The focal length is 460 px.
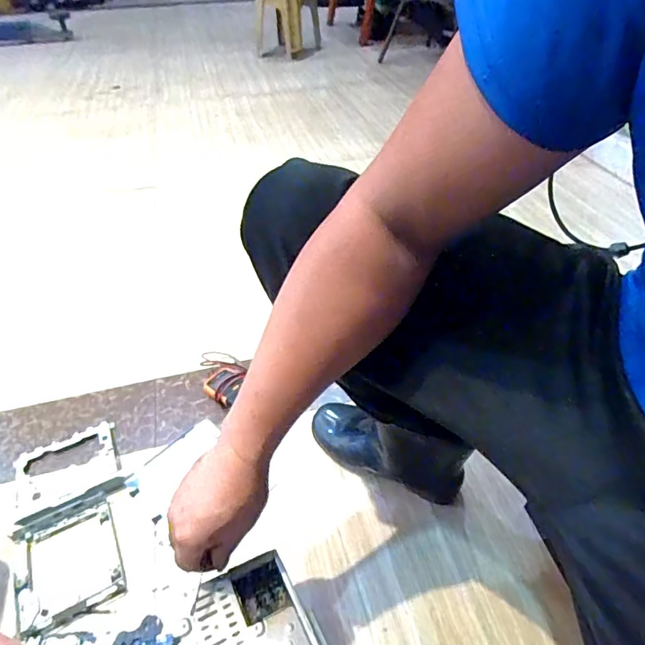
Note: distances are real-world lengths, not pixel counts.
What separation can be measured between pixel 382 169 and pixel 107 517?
0.634 m

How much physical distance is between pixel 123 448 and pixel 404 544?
1.526 feet

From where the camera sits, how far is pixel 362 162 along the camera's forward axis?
162.9 cm

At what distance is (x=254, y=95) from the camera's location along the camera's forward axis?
2.116 meters

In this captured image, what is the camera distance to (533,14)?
0.672 feet

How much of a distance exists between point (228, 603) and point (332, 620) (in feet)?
0.708

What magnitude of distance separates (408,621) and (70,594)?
16.83 inches

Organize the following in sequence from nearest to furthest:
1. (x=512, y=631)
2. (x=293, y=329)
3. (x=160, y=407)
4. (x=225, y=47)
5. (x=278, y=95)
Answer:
(x=293, y=329), (x=512, y=631), (x=160, y=407), (x=278, y=95), (x=225, y=47)

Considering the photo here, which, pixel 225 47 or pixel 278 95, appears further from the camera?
pixel 225 47

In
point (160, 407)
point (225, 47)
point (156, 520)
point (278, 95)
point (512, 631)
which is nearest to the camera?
point (512, 631)

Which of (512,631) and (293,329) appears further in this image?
(512,631)

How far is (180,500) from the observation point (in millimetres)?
394

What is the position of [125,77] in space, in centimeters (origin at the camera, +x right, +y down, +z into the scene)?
(-96.2, -120.3, 230.3)

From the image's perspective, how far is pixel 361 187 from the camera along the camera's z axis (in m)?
0.335

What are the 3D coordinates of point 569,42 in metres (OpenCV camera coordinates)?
(0.107, -0.122, 0.199)

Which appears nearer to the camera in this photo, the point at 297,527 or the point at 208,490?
the point at 208,490

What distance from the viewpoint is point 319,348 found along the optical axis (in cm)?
35.5

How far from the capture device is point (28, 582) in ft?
2.012

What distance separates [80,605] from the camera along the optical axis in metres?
0.584

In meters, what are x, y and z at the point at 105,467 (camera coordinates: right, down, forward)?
(-0.335, 0.223, 0.722)

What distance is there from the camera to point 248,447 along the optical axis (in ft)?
1.225

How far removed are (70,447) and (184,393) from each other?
0.195 metres

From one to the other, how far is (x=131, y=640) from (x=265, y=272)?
1.557ft
